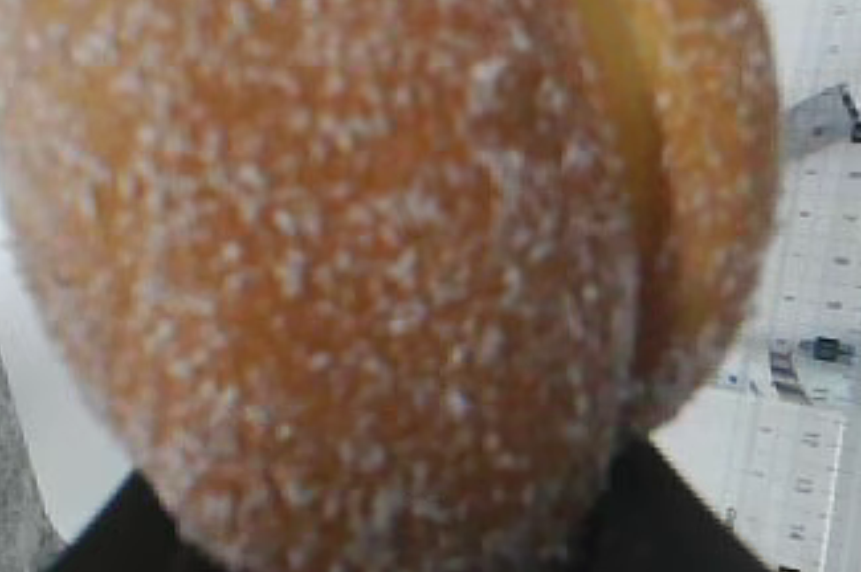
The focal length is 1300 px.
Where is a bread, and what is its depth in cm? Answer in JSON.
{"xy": [377, 46], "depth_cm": 7.6}
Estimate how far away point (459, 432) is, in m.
0.079
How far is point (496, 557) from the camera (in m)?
0.084
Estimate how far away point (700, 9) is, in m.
0.087
